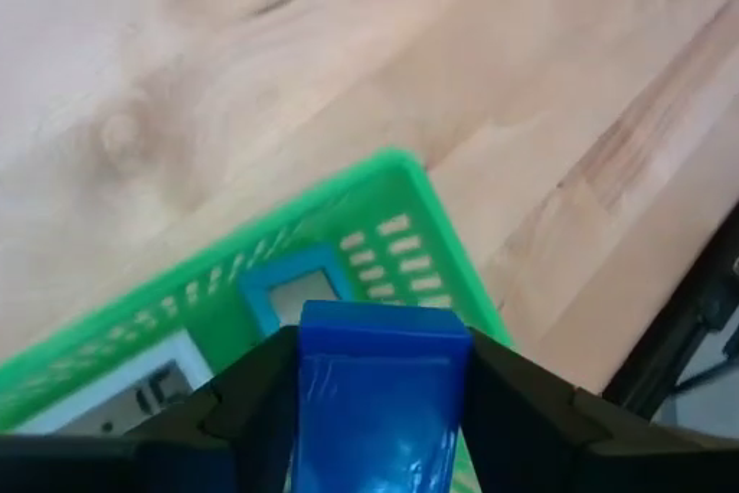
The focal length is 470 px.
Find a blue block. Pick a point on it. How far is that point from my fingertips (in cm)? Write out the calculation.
Where the fingertips would meet: at (373, 345), depth ≈ 11.0 cm
Blue block: at (385, 353), depth ≈ 9.1 cm
Ahead = object depth − fingertip depth = 9.1 − 11.0 = -1.9 cm
Right of the fingertips ≈ 0.1 cm
Down from the fingertips ≈ -0.2 cm
Total distance = √(ahead² + right² + down²) = √((-1.9)² + 0.1² + (-0.2)²) = 1.9 cm
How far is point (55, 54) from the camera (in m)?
0.155
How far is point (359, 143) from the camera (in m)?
0.197
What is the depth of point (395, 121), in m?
0.204
